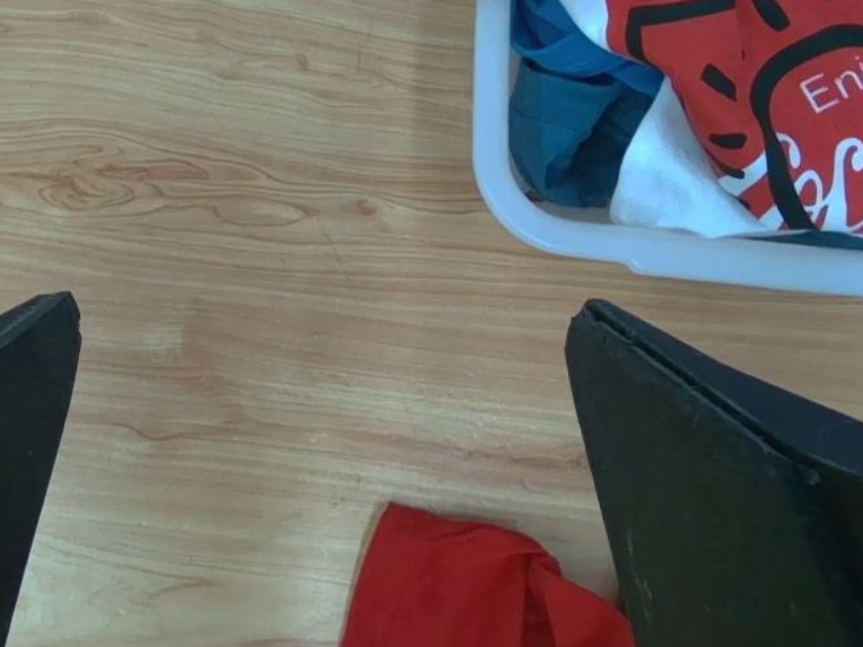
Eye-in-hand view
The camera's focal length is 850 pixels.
the blue t-shirt seen at 574,100 left/right of gripper: right
tool tip to the blue t-shirt seen at 574,100 along axis: 177 millimetres
lateral move to align with the white basket seen at 796,262: right by 181 millimetres
forward gap from the fingertips along the gripper's axis to the white basket seen at 796,262: 109 millimetres
